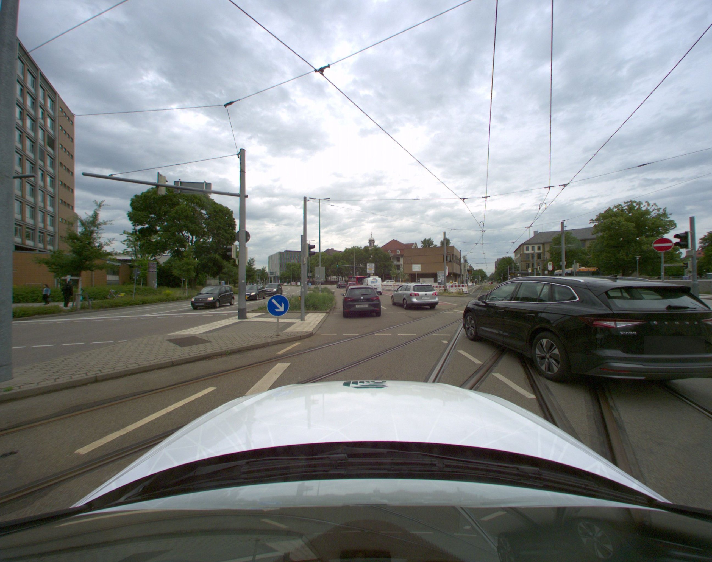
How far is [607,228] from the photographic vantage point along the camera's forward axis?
68.3 meters

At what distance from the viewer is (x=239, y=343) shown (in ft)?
20.7

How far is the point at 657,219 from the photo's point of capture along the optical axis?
60.1 metres

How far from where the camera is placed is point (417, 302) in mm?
13949

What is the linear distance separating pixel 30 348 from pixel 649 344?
12.7m

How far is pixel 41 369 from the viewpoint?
4610 mm

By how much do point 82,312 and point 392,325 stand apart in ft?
67.3

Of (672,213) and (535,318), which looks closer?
(535,318)

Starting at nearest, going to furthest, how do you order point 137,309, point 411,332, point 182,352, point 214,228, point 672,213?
point 182,352 → point 411,332 → point 137,309 → point 214,228 → point 672,213

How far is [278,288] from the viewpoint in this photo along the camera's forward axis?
3396 cm

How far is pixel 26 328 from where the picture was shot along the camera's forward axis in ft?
36.4

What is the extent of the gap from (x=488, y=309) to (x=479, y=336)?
88cm

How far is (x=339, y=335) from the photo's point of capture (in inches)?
313

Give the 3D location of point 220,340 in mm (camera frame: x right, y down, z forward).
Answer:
(-3590, 1550, 6790)

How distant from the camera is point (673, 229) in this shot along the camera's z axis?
200 feet

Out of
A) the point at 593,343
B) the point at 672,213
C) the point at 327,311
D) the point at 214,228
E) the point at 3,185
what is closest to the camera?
the point at 593,343

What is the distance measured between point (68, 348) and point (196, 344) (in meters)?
3.56

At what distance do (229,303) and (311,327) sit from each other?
41.9ft

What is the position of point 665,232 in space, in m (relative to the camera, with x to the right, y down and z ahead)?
(73.24, -11.20, 64.17)

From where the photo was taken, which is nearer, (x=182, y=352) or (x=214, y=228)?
(x=182, y=352)

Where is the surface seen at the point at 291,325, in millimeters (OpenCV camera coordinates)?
(-2594, 1713, 9964)

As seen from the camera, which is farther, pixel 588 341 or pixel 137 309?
pixel 137 309

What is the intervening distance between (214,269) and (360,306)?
45.3 m
